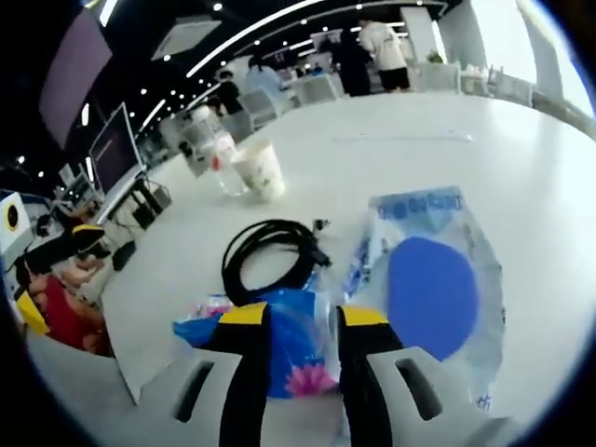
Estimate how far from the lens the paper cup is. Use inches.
Looks like 9.9 inches.
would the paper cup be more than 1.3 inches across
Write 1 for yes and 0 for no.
1
